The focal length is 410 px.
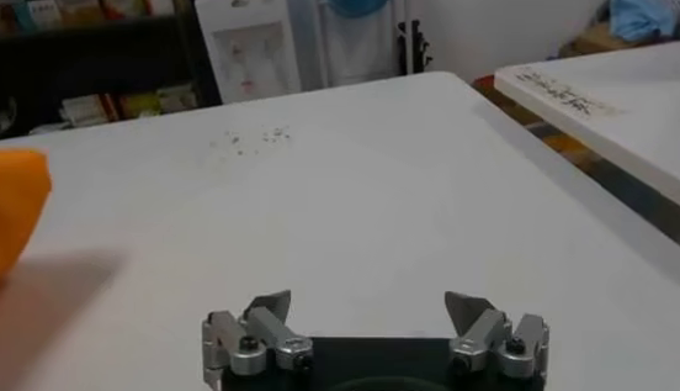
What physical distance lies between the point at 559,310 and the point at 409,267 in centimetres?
10.0

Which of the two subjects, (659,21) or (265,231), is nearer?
(265,231)

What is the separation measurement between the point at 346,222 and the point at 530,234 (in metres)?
0.146

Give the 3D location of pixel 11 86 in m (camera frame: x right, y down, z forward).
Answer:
(-1.358, -0.448, 1.721)

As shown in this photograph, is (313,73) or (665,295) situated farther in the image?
(313,73)

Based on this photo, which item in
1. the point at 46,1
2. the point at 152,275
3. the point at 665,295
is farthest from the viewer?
the point at 46,1

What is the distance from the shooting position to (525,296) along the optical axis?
25.6 cm

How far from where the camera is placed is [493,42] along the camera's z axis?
74.18 inches

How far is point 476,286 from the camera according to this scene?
269 millimetres

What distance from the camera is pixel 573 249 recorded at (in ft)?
0.934

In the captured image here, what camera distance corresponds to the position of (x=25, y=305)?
0.312m

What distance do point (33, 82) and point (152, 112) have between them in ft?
1.780

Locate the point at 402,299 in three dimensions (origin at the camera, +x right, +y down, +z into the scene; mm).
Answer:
(41, 69, 269)

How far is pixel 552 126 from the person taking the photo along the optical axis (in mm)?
427

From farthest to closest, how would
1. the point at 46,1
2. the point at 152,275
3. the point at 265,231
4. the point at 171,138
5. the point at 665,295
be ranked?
the point at 46,1
the point at 171,138
the point at 265,231
the point at 152,275
the point at 665,295

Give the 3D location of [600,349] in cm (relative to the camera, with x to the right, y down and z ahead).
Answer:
(14.4, 8.5, 21.8)

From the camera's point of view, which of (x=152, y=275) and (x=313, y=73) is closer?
(x=152, y=275)

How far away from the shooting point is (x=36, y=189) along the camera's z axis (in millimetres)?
293

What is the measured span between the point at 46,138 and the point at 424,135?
0.561 meters

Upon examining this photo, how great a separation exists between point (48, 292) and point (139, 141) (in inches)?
11.74

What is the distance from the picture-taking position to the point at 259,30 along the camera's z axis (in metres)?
1.408

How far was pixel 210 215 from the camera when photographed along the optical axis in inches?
15.32

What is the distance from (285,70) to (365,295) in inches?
52.80
